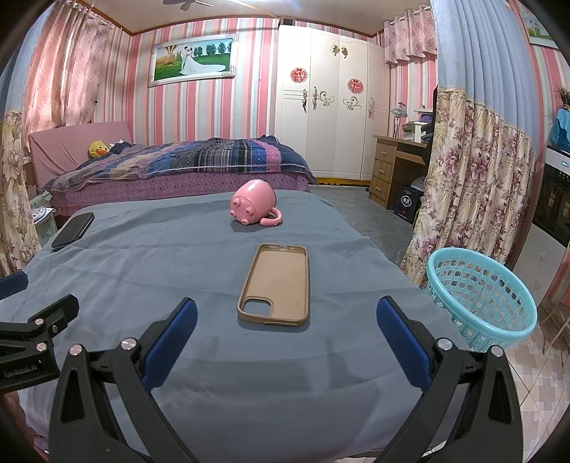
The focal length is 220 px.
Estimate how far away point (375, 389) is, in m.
0.14
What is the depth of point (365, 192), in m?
2.59
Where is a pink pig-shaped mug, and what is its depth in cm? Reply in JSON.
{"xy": [254, 207], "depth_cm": 39.4}
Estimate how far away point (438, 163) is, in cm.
69.8
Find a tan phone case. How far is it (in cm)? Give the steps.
Position in the image: (275, 283)
Opposite edges: (244, 282), (309, 287)
Span in pixels = sqrt((309 - 244)**2 + (287 - 282)**2) = 65 px
Physical span ~ 7.9 cm
Distance = focal length * physical span / span in pixels = 220 * 7.9 / 65 = 26.7 cm
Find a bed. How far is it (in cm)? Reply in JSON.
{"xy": [185, 164], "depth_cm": 117.7}
